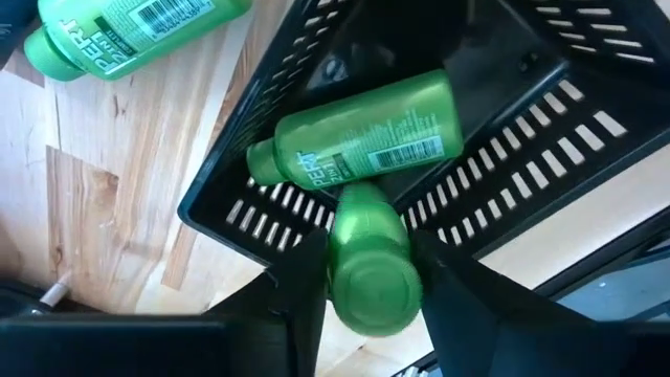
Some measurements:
Query: If an ultrasonic sensor beside the lens pinged both, which echo would return first: the green tube at (x=375, y=282) or the green bottle at (x=382, y=131)? Format: JSON
Result: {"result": "the green tube"}
Query: A robot ignoring depth compares the image sizes of the green tube at (x=375, y=282) and the green bottle at (x=382, y=131). Would it overestimate or underestimate the true size of the green bottle at (x=382, y=131) relative to the green tube at (x=375, y=282)? Format: JSON
Result: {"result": "underestimate"}
Query: Sweeping your gaze down the frame from its upper edge, which would you notice first, the green tube at (x=375, y=282) or the green bottle at (x=382, y=131)? Format: JSON
Result: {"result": "the green bottle"}
